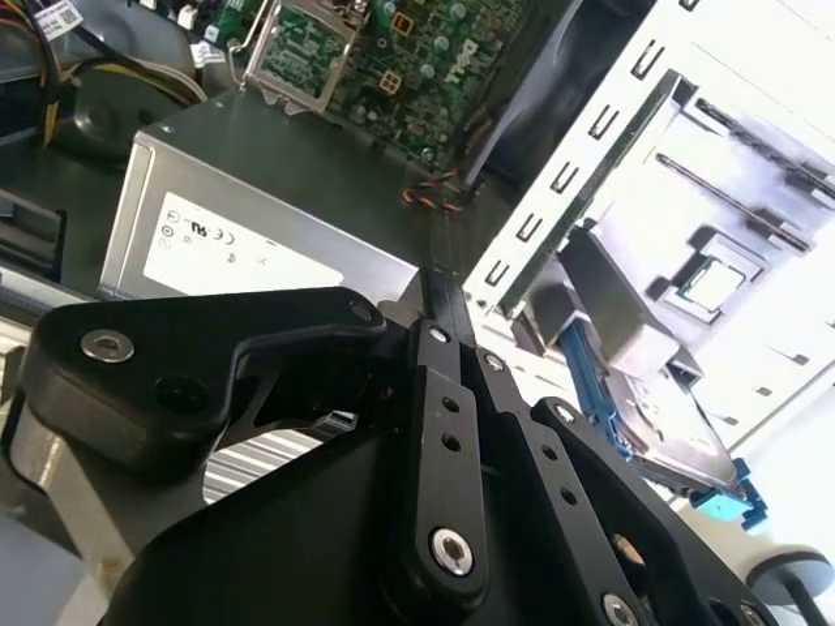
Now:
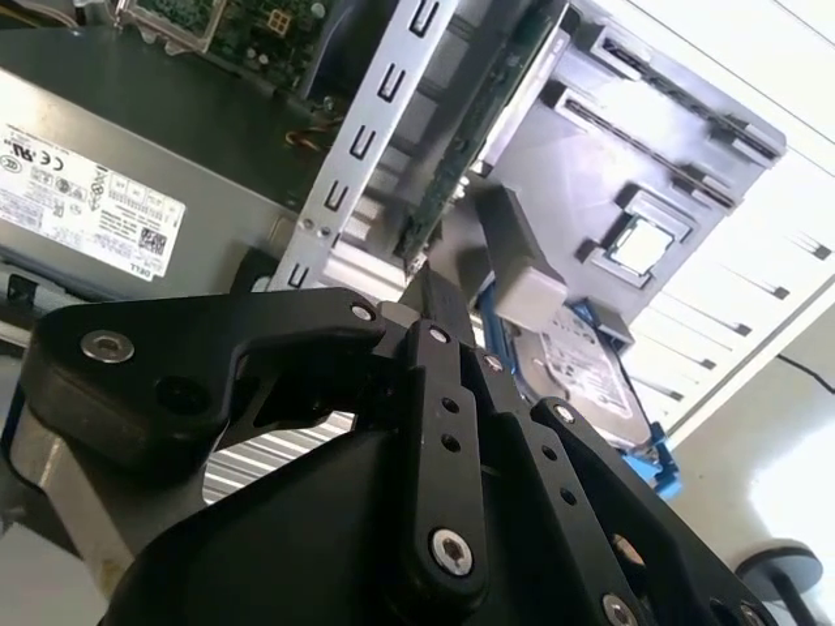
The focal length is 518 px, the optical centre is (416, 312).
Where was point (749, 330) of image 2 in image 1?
[807, 360]
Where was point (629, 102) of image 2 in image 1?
[711, 153]
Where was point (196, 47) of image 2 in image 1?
[313, 107]
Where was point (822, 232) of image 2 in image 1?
out of view
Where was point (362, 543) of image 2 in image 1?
on the gripper
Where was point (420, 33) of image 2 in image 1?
[597, 136]
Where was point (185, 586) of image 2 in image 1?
on the gripper
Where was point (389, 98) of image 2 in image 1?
[560, 190]
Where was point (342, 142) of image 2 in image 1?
[510, 228]
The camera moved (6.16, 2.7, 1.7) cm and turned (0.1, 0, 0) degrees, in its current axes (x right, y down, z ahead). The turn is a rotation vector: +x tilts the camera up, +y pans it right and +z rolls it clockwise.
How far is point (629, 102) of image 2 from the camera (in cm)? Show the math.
Same point in image 1: (711, 153)
Lens distortion: small
Without the rotation = (711, 153) rotated by (-0.1, 0, 0) degrees = (711, 154)
Disparity in x = 711 - 629 = 82 px
Pixels from centre = 711 - 416 = 295 px
Depth = (focal length * move right - pixels from centre * move ahead) / disparity = (518 * 6.16 - 295 * 1.7) / 82 = (3190.88 - 501.5) / 82 = 2689.38 / 82 = 32.8 cm
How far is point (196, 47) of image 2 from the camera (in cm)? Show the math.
Same point in image 1: (313, 107)
Lens distortion: small
Without the rotation = (313, 107) rotated by (-0.1, 0, 0) degrees = (313, 108)
Disparity in x = 313 - 196 = 117 px
Pixels from centre = 313 - 416 = -103 px
Depth = (focal length * move right - pixels from centre * move ahead) / disparity = (518 * 6.16 - (-103) * 1.7) / 117 = (3190.88 - (-175.1)) / 117 = 3365.98 / 117 = 28.8 cm
